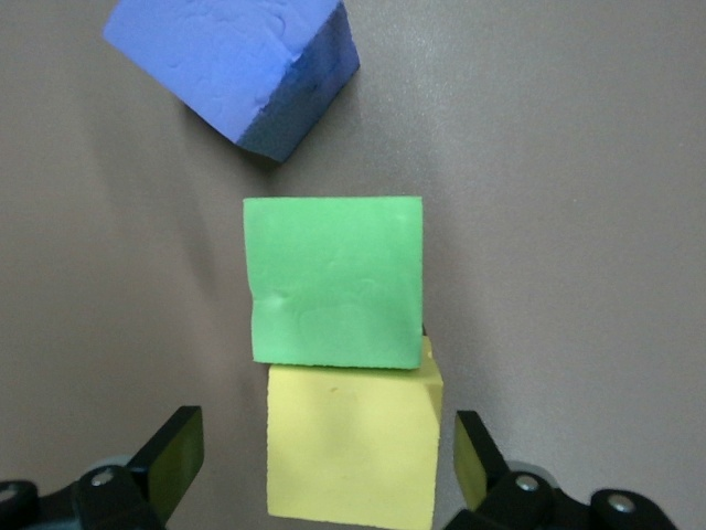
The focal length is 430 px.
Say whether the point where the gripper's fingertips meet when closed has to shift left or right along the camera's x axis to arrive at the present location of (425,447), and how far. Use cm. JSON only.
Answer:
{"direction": "right", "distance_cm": 3.5}

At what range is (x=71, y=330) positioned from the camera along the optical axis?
0.733 ft

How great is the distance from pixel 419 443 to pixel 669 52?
0.630ft

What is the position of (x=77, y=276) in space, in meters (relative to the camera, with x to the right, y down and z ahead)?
(-0.144, 0.004, 0.219)

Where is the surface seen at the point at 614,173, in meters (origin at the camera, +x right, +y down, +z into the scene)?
(0.115, -0.043, 0.189)

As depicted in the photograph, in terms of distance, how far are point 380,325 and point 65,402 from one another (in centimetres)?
19.2

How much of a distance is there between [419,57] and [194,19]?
9.7 centimetres

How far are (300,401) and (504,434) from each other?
0.11 metres

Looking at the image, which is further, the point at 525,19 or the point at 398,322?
the point at 525,19

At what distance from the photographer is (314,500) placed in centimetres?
16.0

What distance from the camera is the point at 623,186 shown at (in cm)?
19.0

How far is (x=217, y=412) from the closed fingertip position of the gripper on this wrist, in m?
0.09

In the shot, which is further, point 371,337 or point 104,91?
point 104,91

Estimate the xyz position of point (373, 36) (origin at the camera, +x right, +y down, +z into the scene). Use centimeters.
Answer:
(0.8, -10.4, 19.0)

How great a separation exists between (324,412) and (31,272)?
0.18m

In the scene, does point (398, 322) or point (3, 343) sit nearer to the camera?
point (398, 322)

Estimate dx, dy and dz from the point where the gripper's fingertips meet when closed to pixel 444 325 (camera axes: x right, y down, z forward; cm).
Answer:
(5.2, -3.6, 4.1)

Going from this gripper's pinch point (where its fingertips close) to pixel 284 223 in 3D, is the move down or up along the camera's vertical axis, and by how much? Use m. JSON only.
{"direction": "up", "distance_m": 0.078}

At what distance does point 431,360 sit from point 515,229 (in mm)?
74

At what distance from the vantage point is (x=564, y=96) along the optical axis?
18.7 cm

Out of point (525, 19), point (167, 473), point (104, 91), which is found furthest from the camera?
point (104, 91)

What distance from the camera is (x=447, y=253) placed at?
0.20 m

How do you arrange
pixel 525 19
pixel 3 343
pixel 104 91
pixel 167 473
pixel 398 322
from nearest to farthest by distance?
pixel 167 473, pixel 398 322, pixel 525 19, pixel 104 91, pixel 3 343

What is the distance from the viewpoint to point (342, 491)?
0.16 m

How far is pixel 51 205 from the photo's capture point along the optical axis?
0.21 m

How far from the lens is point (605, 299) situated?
197 mm

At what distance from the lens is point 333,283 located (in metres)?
0.15
